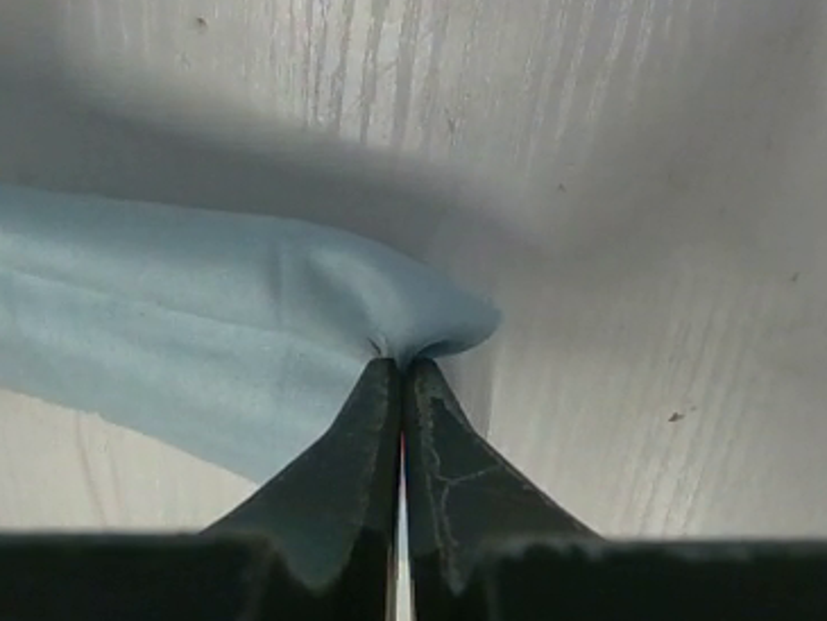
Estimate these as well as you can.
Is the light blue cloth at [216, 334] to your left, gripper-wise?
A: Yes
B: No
A
